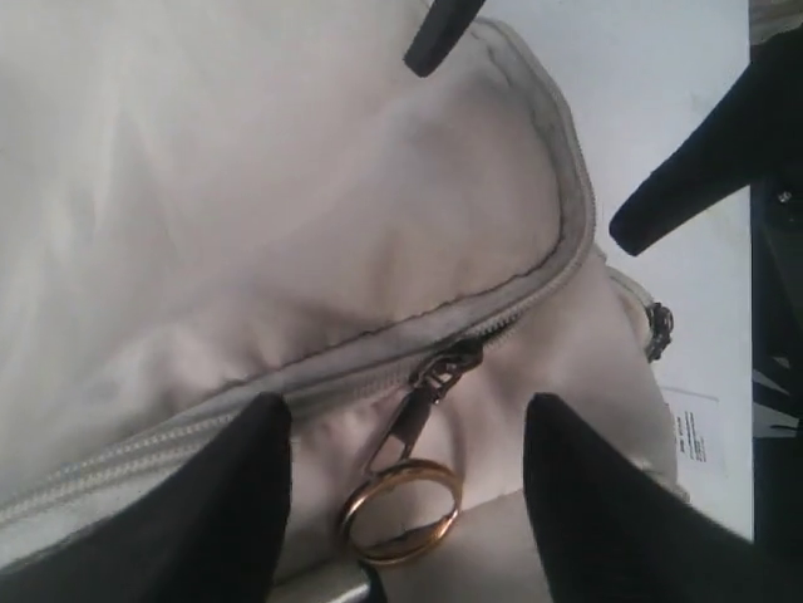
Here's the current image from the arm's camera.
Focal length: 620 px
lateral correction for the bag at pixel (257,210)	2.5 inches to the left
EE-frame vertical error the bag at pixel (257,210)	0.2 inches up
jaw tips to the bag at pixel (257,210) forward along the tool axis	6.1 inches
